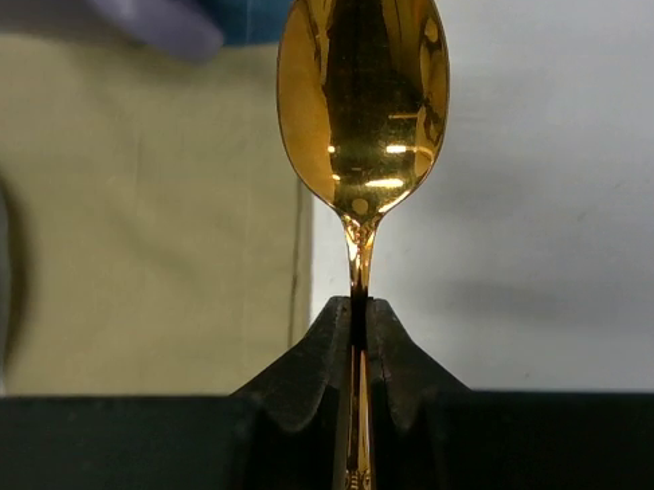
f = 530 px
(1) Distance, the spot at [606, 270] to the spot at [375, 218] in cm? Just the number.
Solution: 12.1
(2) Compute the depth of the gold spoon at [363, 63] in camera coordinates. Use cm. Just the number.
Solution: 11.9
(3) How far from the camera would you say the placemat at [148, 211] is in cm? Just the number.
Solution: 23.6
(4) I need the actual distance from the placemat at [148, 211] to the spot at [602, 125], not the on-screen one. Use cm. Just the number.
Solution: 19.0
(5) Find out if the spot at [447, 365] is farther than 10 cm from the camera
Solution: yes
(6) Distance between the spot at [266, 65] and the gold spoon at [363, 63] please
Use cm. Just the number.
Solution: 10.6
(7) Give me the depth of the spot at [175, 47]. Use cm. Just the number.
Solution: 14.9
